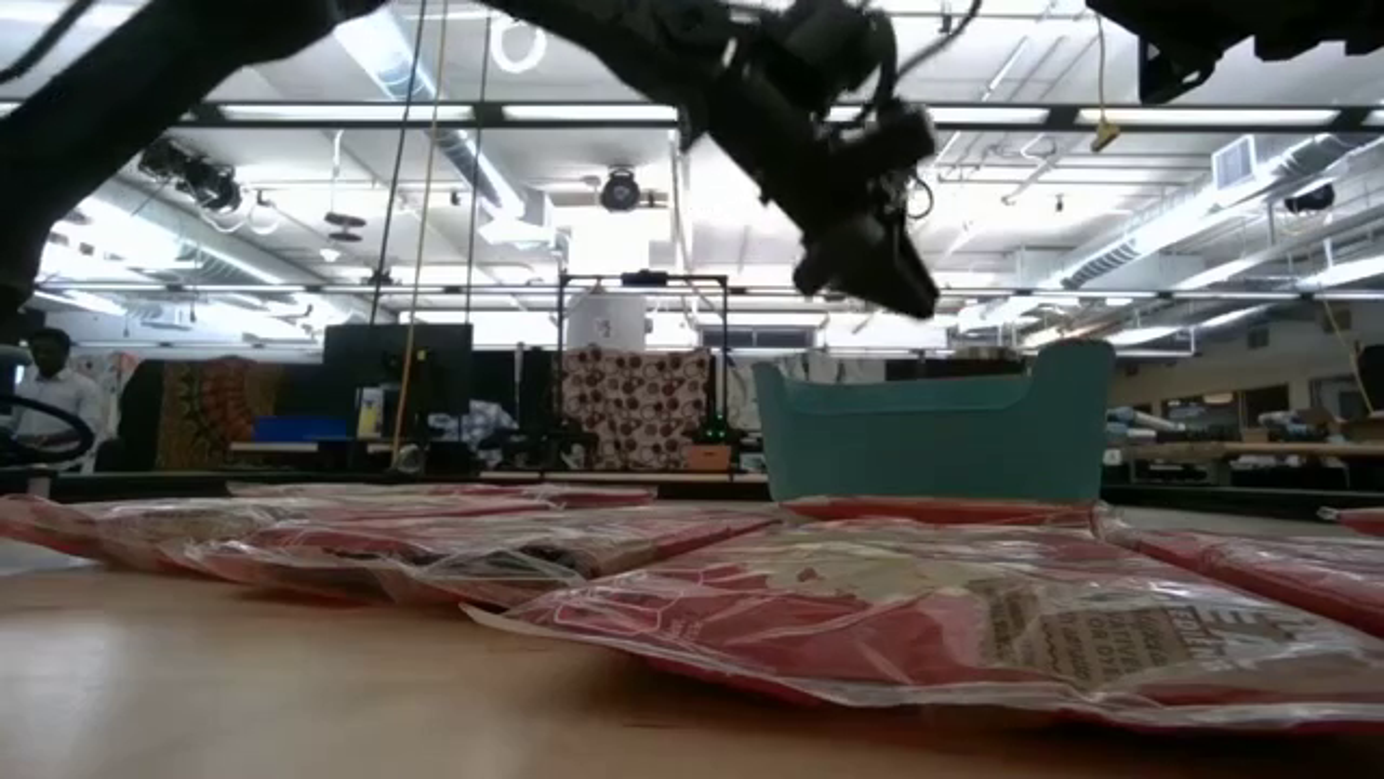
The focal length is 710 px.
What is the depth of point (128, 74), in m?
0.39
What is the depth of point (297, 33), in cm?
45.1
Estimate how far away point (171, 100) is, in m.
0.42
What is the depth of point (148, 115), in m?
0.41
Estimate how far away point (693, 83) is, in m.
0.48
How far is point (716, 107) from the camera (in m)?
0.46
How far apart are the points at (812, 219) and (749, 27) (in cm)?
12.8
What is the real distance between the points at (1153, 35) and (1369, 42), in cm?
10.1
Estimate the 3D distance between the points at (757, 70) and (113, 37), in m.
0.38
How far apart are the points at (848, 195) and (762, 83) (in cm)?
9.3
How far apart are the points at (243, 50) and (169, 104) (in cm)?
5.4
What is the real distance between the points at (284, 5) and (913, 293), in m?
0.43
